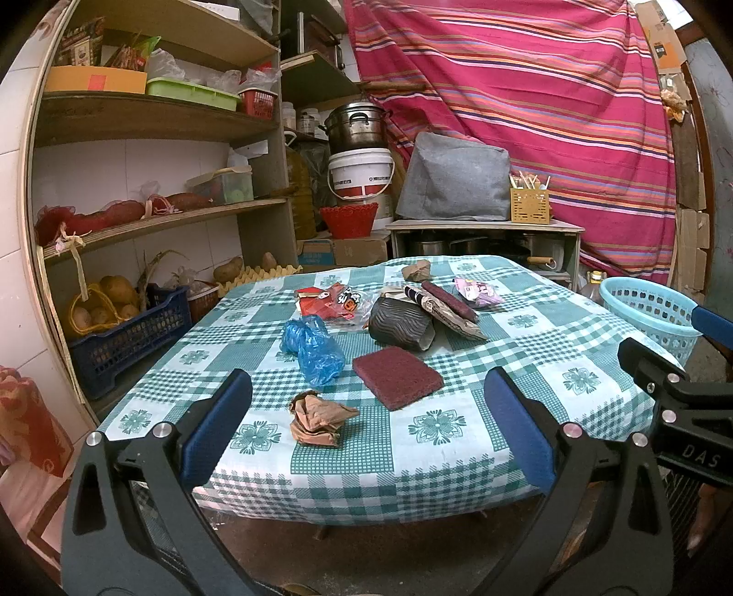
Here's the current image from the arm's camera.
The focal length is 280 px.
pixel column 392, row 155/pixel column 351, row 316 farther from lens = pixel column 392, row 155
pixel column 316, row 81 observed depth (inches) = 41
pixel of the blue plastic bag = column 314, row 351
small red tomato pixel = not in view
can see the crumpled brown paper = yes
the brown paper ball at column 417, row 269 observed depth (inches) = 24
